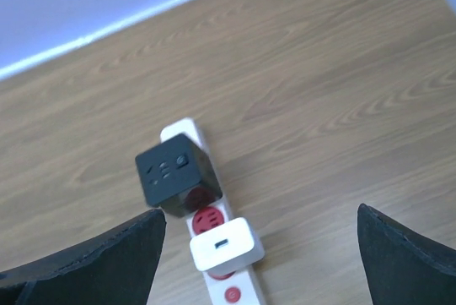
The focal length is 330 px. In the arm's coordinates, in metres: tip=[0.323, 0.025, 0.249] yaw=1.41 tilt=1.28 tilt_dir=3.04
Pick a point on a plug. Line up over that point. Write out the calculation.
Plug: pixel (225, 249)
Spot straight below the gripper: (310, 272)
Offset right in the picture ~ -0.064 m
Offset up in the picture ~ 0.011 m
Picture right, in the arm's axes = (cos(yaw), sin(yaw)) = (cos(1.41), sin(1.41)) = (0.160, 0.987)
Picture up, in the arm's axes = (-sin(yaw), cos(yaw)) = (-0.987, 0.160)
Move = offset right * picture right + offset up * picture up = -0.064 * (0.160, 0.987) + 0.011 * (-0.987, 0.160) = (-0.021, -0.061) m
New position = tip + move = (0.323, 0.025) + (-0.021, -0.061) = (0.302, -0.036) m
Length of the move = sqrt((-0.021)**2 + (-0.061)**2) = 0.065 m
Already lined up (within 0.02 m)? 0.065 >= 0.02, so no
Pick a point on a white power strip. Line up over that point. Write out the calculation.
White power strip: pixel (238, 302)
Spot straight below the gripper: (310, 272)
Offset right in the picture ~ -0.069 m
Offset up in the picture ~ -0.030 m
Picture right, in the arm's axes = (cos(yaw), sin(yaw)) = (cos(1.41), sin(1.41)) = (0.160, 0.987)
Picture up, in the arm's axes = (-sin(yaw), cos(yaw)) = (-0.987, 0.160)
Move = offset right * picture right + offset up * picture up = -0.069 * (0.160, 0.987) + (-0.030) * (-0.987, 0.160) = (0.019, -0.073) m
New position = tip + move = (0.323, 0.025) + (0.019, -0.073) = (0.342, -0.048) m
Length of the move = sqrt(0.019**2 + (-0.073)**2) = 0.075 m
Already lined up (within 0.02 m)? 0.075 >= 0.02, so no
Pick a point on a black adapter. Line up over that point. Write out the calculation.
Black adapter: pixel (177, 174)
Spot straight below the gripper: (310, 272)
Offset right in the picture ~ -0.109 m
Offset up in the picture ~ 0.082 m
Picture right, in the arm's axes = (cos(yaw), sin(yaw)) = (cos(1.41), sin(1.41)) = (0.160, 0.987)
Picture up, in the arm's axes = (-sin(yaw), cos(yaw)) = (-0.987, 0.160)
Move = offset right * picture right + offset up * picture up = -0.109 * (0.160, 0.987) + 0.082 * (-0.987, 0.160) = (-0.098, -0.094) m
New position = tip + move = (0.323, 0.025) + (-0.098, -0.094) = (0.225, -0.069) m
Length of the move = sqrt((-0.098)**2 + (-0.094)**2) = 0.136 m
Already lined up (within 0.02 m)? 0.136 >= 0.02, so no
